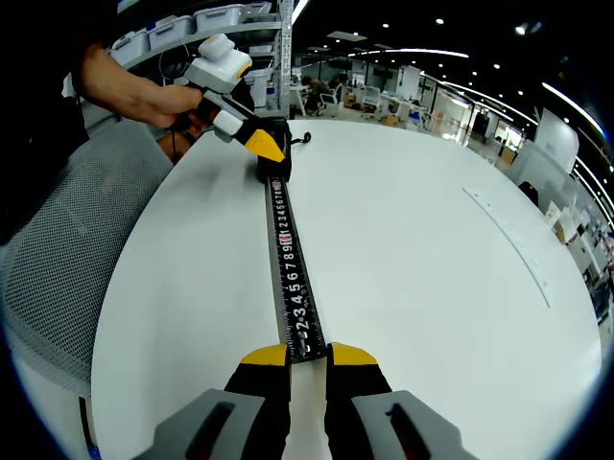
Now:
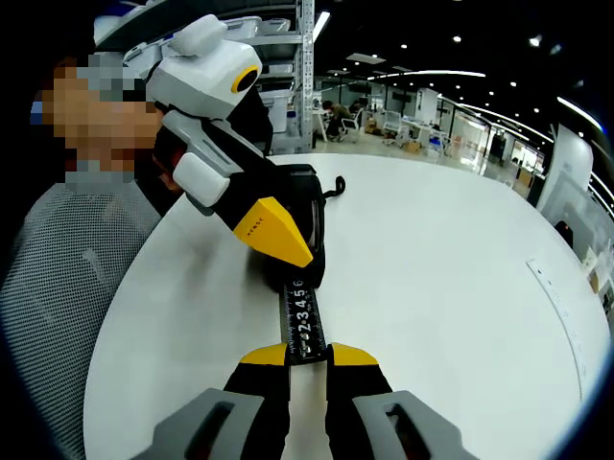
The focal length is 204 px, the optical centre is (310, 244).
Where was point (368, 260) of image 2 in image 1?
[321, 170]
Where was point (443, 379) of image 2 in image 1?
[368, 222]
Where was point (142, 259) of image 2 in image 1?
[168, 184]
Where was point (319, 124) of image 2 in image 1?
[298, 99]
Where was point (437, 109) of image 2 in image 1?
[419, 86]
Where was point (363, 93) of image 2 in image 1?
[343, 69]
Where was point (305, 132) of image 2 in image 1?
[283, 105]
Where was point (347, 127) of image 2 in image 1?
[326, 102]
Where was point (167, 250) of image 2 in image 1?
[188, 176]
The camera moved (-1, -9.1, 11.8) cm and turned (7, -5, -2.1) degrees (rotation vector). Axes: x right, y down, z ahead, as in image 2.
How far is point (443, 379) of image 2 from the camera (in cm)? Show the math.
Match in image 1: (368, 222)
Lens distortion: too large to triangulate
Depth by eye ≈ 9.7 cm
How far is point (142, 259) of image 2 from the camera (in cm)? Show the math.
Match in image 1: (168, 184)
Lens distortion: too large to triangulate
Depth by eye ≈ 17.8 cm
